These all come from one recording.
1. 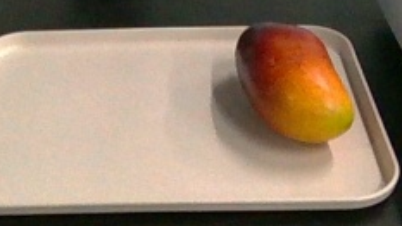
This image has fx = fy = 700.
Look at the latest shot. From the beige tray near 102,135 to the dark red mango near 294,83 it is 0.140 meters.
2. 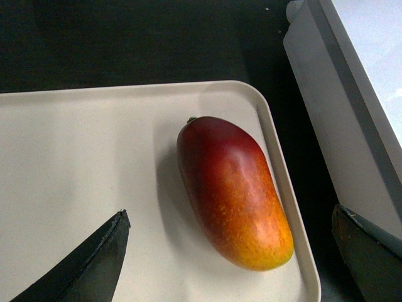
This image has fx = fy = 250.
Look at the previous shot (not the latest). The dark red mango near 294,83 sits 0.442 meters from the camera.
